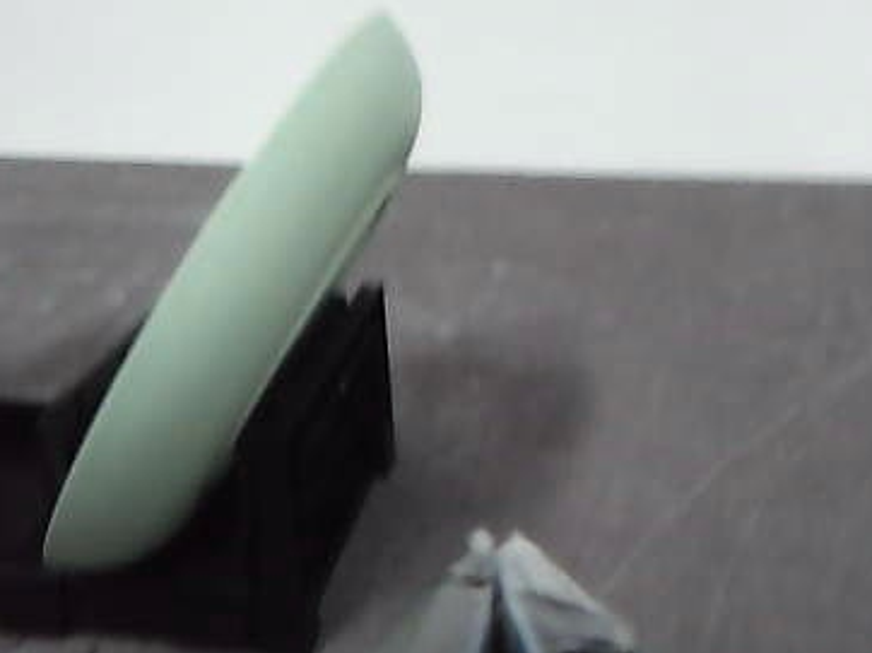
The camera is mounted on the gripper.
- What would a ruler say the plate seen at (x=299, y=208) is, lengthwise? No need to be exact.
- 17 cm.
